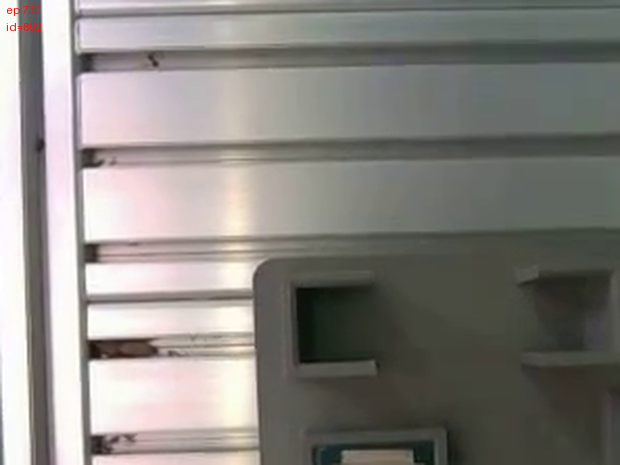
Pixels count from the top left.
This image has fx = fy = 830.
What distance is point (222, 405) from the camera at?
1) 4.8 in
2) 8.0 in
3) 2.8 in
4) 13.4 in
4)
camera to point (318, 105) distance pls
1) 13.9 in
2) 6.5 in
1)
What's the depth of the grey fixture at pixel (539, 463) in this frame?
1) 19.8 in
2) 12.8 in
2)
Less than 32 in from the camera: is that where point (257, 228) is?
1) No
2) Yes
2)
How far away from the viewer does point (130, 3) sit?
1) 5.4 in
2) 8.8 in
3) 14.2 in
3)
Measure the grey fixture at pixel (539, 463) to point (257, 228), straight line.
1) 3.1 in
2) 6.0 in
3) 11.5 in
2)
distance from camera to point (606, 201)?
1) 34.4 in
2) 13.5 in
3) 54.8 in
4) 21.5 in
2)
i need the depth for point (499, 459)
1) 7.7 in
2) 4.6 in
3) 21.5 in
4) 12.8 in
4)
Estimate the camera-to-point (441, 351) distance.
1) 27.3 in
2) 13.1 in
2)
